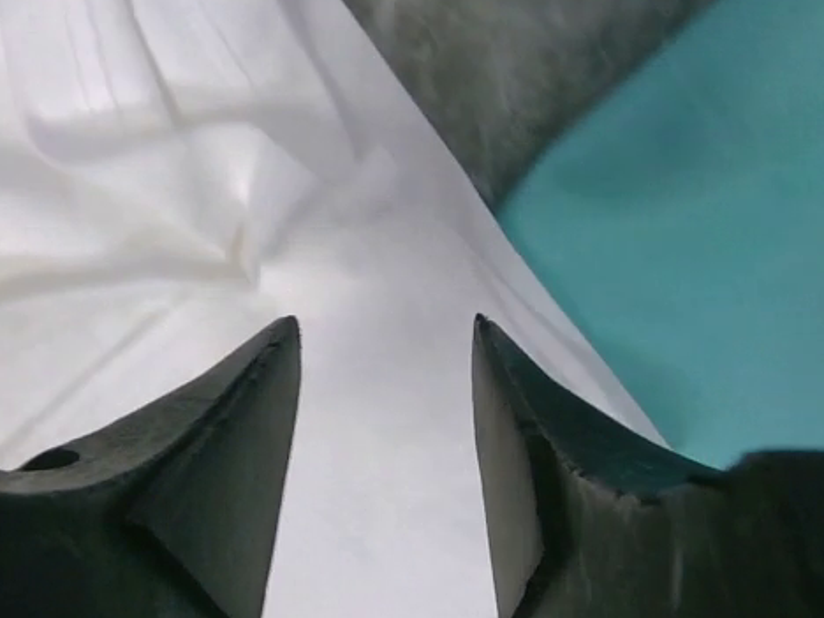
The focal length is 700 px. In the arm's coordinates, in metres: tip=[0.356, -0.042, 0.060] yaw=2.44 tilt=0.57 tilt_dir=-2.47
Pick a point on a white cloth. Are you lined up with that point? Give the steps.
White cloth: at (125, 145)
Spot straight below the gripper: (368, 259)
Gap right in the picture ≈ -0.063 m
Gap up in the picture ≈ 0.034 m
Picture right, in the arm's axes = (cos(yaw), sin(yaw)) = (cos(2.44), sin(2.44)) = (-0.764, 0.645)
Picture up, in the arm's axes = (-sin(yaw), cos(yaw)) = (-0.645, -0.764)
Move = gap right × picture right + gap up × picture up = -0.063 × (-0.764, 0.645) + 0.034 × (-0.645, -0.764) = (0.026, -0.067) m
New position = tip + move = (0.356, -0.042) + (0.026, -0.067) = (0.382, -0.109) m
Distance to move = √(0.026² + (-0.067)²) = 0.072 m
Lined up (within 0.02 m)? 0.072 ≥ 0.02, so no
